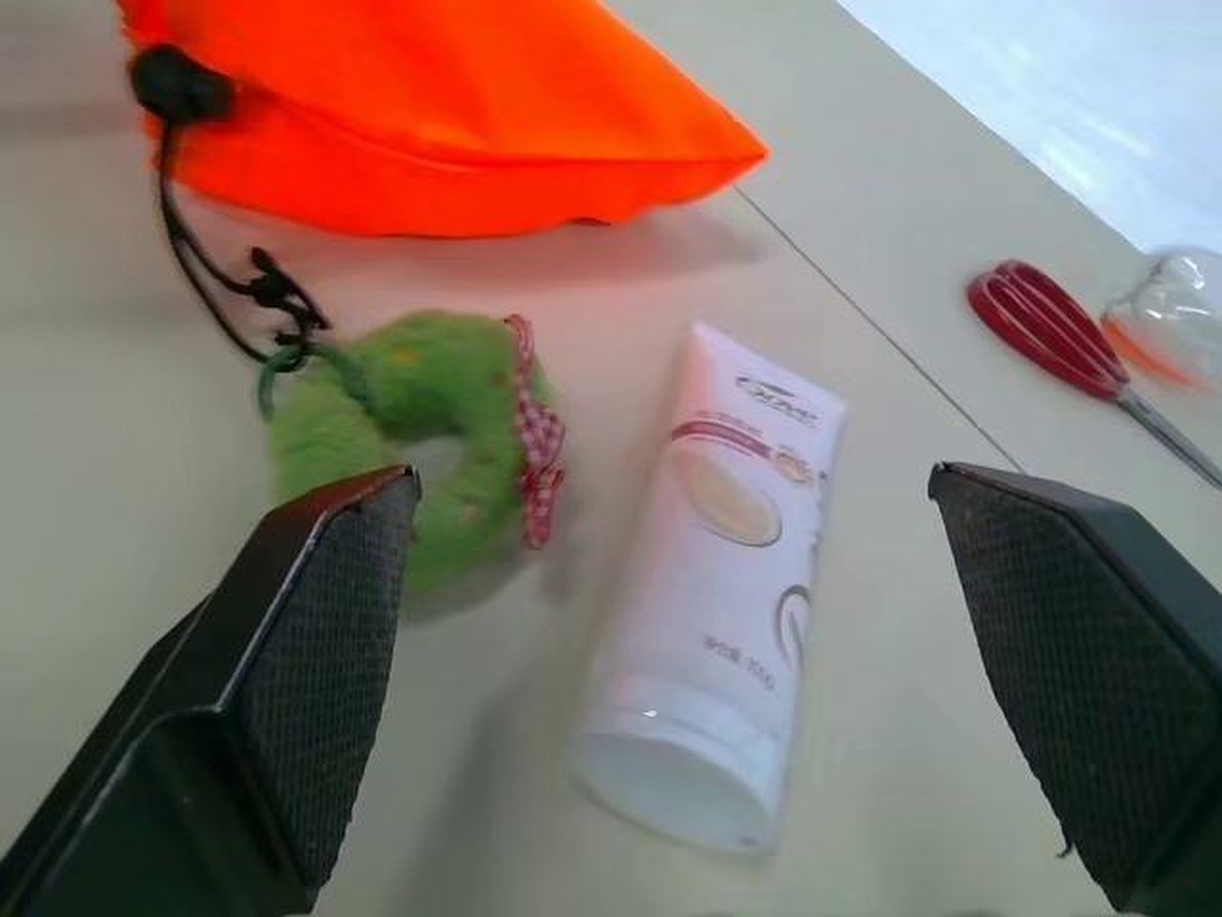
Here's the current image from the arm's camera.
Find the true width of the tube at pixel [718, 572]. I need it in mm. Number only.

43

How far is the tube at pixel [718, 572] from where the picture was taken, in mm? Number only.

169

